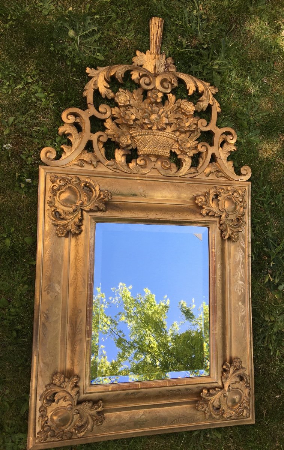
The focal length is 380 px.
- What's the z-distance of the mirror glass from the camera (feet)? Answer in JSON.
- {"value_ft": 4.9}
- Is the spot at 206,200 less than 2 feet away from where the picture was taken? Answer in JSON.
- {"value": false}
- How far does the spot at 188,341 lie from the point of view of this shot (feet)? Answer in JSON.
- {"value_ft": 5.0}
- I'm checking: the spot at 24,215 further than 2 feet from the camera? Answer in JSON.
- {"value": true}
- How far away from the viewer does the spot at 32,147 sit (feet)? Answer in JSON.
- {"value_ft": 4.8}
